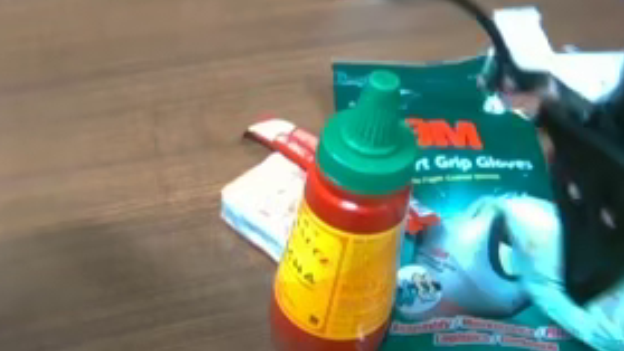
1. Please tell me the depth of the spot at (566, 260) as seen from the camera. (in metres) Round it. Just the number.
0.36
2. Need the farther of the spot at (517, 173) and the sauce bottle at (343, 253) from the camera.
spot at (517, 173)
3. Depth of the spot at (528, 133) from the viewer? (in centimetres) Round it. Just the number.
52
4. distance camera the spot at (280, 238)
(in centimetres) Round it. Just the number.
43
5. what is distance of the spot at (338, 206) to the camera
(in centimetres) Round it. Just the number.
30
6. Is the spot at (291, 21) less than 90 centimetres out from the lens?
yes
